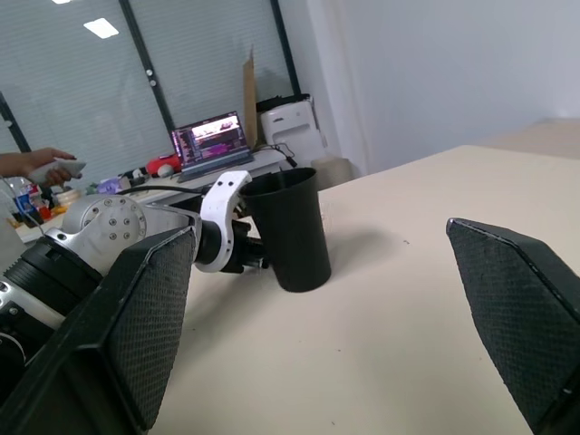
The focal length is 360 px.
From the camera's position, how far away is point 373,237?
44.5cm

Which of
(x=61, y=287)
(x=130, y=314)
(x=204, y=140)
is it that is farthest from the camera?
(x=204, y=140)

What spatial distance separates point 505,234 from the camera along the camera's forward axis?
79 millimetres

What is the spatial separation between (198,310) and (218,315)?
3.2 centimetres

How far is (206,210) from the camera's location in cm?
38.6

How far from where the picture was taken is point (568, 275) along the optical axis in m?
0.065

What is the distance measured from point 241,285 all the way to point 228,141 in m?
1.379

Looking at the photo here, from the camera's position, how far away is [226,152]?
1.678 metres

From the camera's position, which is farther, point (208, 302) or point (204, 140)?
point (204, 140)

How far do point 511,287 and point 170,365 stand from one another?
0.253 feet

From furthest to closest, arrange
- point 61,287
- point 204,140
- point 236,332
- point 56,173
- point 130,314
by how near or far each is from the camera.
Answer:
1. point 204,140
2. point 56,173
3. point 236,332
4. point 61,287
5. point 130,314

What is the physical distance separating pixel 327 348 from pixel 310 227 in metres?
0.119

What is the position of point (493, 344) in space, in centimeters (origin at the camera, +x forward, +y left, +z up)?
(8.2, -4.8, -3.0)

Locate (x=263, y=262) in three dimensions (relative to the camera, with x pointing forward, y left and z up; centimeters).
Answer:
(42.5, 2.7, -5.4)

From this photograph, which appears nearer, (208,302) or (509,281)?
(509,281)

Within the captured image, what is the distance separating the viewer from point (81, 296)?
26.3 centimetres

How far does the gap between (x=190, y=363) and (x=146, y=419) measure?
26.8cm

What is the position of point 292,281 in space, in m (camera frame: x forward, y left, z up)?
(0.373, -0.007, -0.067)

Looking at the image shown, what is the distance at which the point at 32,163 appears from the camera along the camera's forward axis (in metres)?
0.936

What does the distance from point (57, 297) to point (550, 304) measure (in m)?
0.291

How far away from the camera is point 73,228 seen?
0.275 m

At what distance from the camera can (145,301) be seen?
69 millimetres

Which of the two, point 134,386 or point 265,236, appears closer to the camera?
point 134,386
